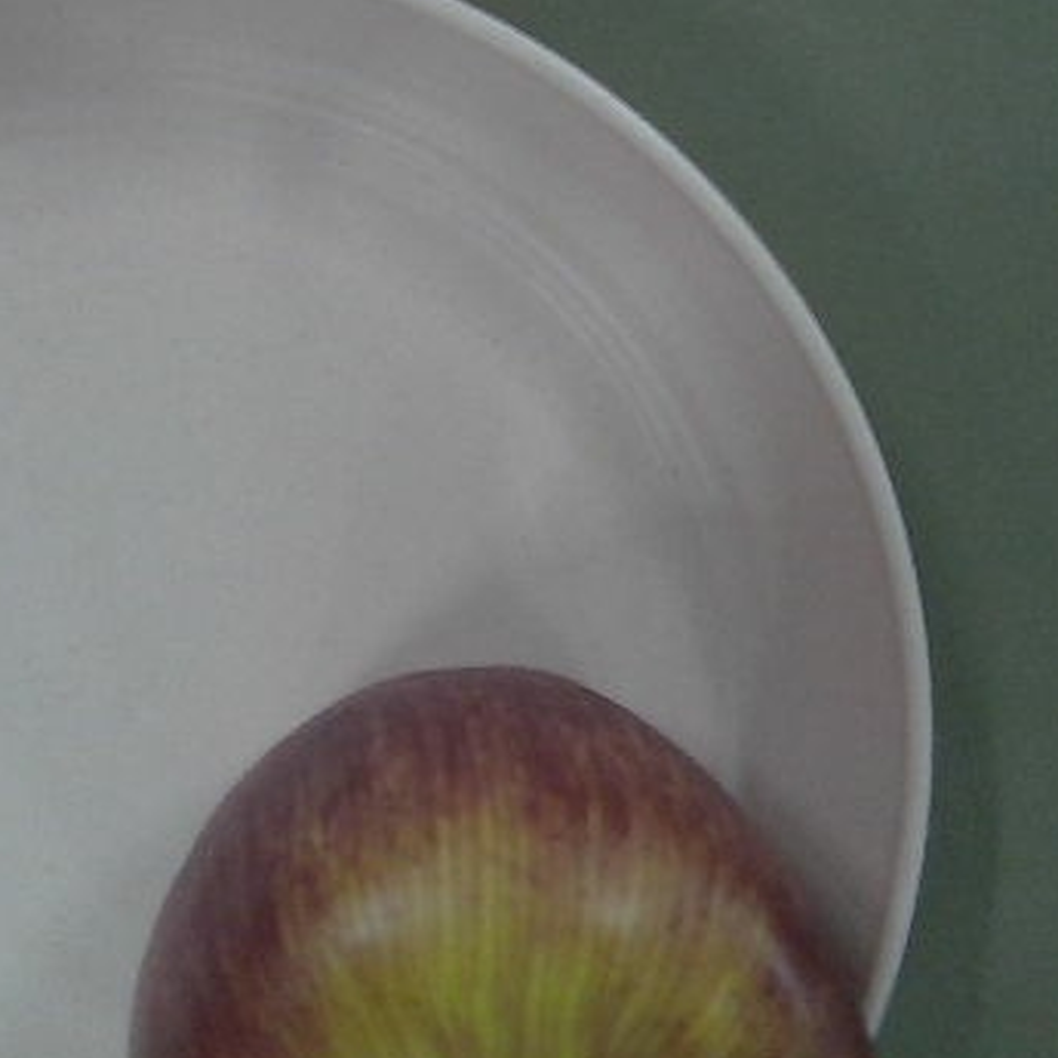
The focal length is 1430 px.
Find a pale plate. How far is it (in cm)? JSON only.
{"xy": [53, 349], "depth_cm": 19.1}
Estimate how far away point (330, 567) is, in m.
0.194
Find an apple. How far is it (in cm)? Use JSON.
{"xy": [472, 887], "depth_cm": 15.3}
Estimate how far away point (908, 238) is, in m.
0.202
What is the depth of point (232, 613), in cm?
19.4
